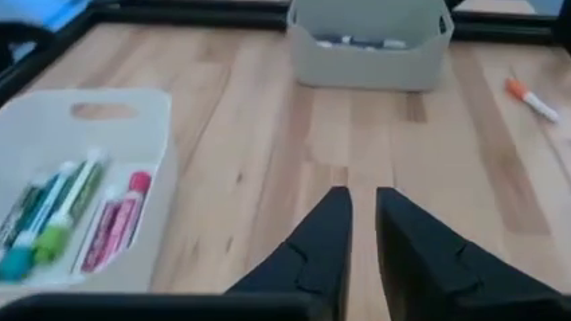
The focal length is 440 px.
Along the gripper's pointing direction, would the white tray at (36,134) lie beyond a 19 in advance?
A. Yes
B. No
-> B
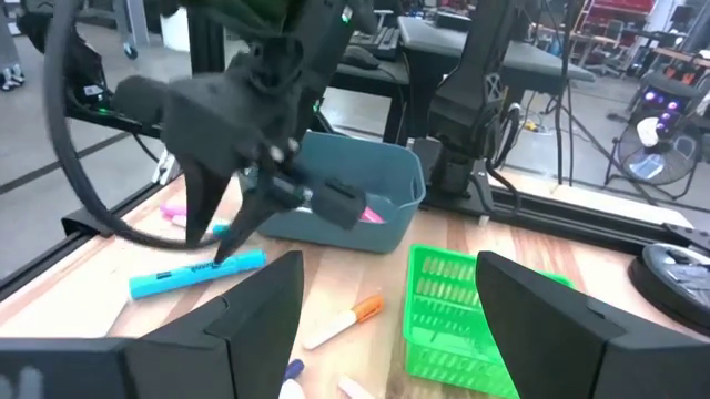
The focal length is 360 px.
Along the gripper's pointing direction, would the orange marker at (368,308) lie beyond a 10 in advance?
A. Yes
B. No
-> B
